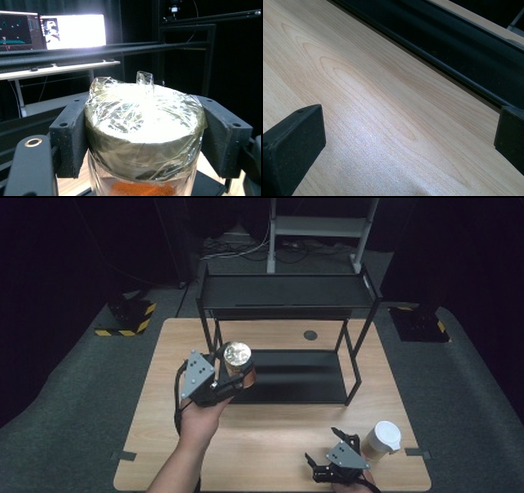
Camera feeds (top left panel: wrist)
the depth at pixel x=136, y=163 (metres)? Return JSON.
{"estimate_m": 0.072}
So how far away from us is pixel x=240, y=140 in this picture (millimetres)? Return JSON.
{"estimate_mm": 73}
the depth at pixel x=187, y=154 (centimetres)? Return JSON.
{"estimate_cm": 7.5}
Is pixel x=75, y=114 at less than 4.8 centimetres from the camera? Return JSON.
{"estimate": false}
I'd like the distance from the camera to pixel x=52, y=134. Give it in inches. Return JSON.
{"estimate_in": 2.8}
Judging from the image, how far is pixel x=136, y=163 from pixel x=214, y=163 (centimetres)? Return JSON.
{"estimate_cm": 3.9}
